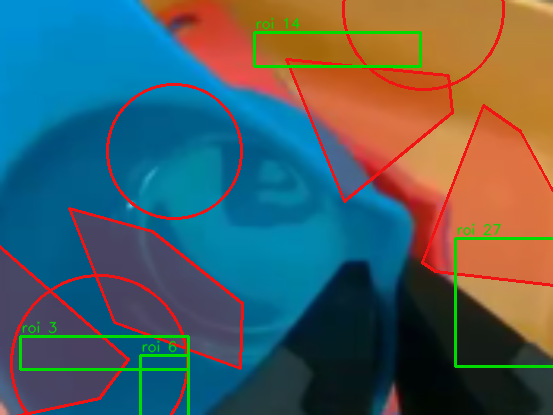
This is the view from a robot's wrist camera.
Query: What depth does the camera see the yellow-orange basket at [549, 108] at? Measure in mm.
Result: 225 millimeters.
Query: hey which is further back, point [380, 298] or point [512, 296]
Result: Point [512, 296].
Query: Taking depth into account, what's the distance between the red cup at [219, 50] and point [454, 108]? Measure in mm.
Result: 92 millimeters.
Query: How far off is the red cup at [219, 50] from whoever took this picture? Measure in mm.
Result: 213 millimeters.
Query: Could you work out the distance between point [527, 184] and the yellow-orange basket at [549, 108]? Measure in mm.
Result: 36 millimeters.
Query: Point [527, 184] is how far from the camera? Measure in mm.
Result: 250 millimeters.
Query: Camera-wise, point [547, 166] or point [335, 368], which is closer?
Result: Point [335, 368].
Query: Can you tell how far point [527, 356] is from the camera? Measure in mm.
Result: 71 millimeters.
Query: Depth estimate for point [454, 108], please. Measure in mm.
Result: 245 millimeters.
